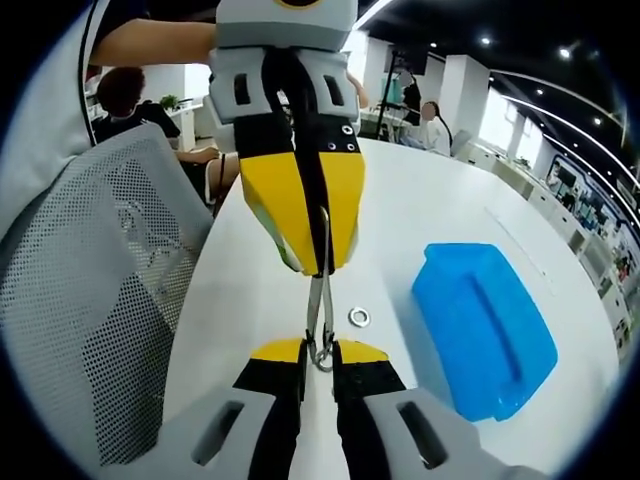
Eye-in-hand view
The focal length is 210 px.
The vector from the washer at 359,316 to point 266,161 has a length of 15.1 cm.
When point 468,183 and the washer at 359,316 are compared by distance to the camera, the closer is the washer at 359,316.
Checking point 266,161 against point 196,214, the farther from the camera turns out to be point 196,214.
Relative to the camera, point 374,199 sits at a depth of 34.3 cm.
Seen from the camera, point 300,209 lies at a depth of 7.3 cm.
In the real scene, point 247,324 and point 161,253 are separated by 13.2 cm, point to point.
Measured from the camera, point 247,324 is 15.7 cm away.
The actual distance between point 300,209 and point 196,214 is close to 22.4 cm.
